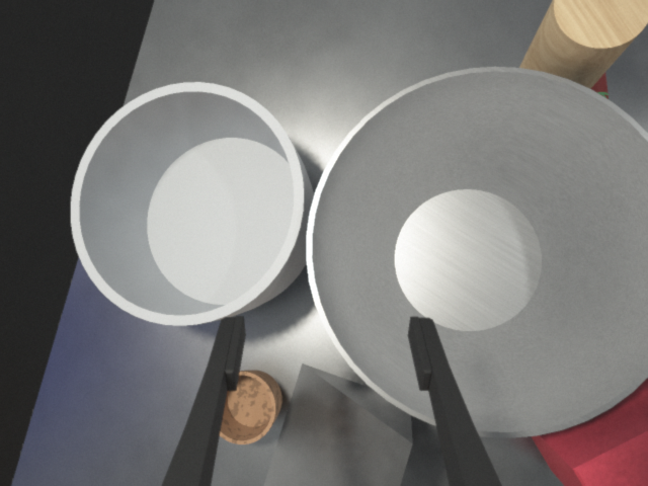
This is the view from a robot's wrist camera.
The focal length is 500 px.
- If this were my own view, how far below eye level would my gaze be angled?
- 79°
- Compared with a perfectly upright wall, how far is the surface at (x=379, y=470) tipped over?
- 38°
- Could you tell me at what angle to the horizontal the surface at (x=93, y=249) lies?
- 89°
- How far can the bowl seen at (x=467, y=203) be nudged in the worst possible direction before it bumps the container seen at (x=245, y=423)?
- 52 mm
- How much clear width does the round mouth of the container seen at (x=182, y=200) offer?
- 93 mm
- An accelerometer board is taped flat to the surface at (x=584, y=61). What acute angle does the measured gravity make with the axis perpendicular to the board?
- 90°
